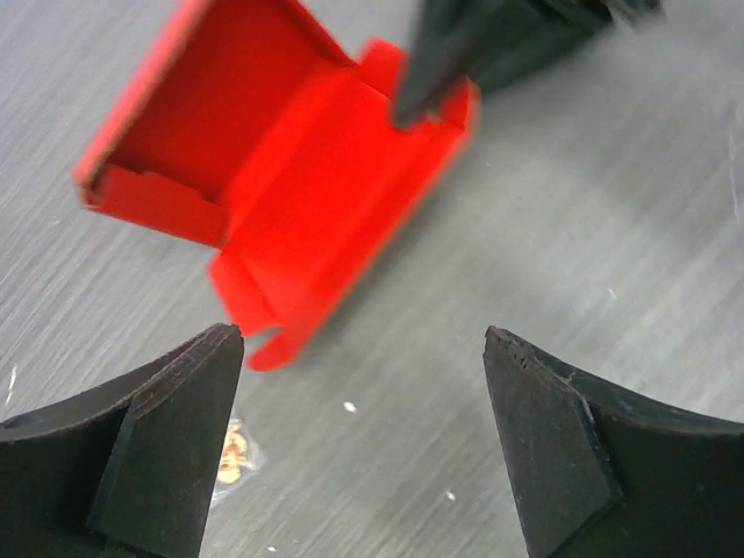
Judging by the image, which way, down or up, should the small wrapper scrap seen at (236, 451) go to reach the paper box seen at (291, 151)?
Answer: Up
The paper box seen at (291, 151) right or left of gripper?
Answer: Left
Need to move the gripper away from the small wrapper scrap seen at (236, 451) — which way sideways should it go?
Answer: Right
